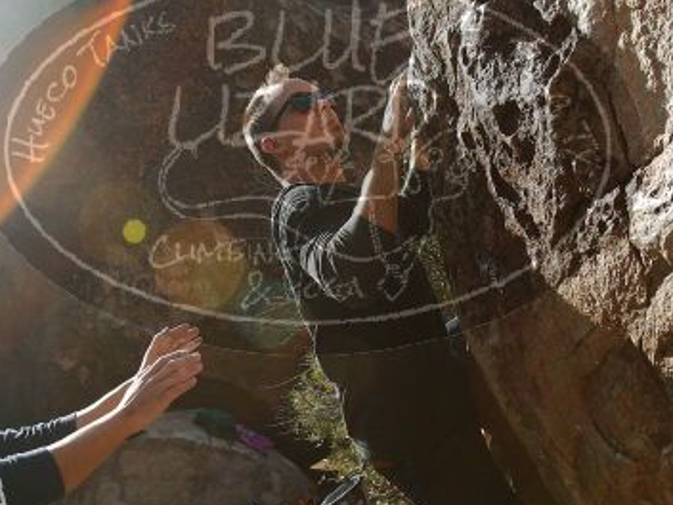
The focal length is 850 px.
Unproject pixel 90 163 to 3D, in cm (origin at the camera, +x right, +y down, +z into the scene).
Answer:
(-335, -118, 1165)

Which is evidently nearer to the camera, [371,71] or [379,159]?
[379,159]

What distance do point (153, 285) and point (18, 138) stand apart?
2.72 m

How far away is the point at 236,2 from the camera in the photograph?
11.0m

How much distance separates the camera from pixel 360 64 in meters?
7.45

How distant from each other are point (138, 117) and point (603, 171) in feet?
34.5

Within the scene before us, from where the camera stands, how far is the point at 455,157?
221 centimetres

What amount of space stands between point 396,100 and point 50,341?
1148cm

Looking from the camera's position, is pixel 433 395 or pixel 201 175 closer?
pixel 433 395

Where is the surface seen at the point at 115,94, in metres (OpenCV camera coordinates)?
(-2.97, -2.08, 11.58)

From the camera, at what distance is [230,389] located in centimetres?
1197

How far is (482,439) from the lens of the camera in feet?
7.38

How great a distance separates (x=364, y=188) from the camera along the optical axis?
6.82ft

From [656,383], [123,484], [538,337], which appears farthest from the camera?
[123,484]

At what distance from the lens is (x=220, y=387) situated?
12.0 metres

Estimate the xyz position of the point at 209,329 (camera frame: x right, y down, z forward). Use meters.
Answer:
(-1.70, 1.04, 11.20)

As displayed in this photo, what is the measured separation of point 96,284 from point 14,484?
39.4 feet

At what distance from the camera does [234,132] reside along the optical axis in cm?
1126

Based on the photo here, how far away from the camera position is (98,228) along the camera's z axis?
11703 millimetres

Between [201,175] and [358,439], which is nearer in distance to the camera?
[358,439]

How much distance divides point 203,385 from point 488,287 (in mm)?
10289

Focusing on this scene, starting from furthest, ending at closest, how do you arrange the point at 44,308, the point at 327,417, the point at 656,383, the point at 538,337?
the point at 44,308
the point at 327,417
the point at 538,337
the point at 656,383

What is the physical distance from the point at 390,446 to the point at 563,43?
1.05m
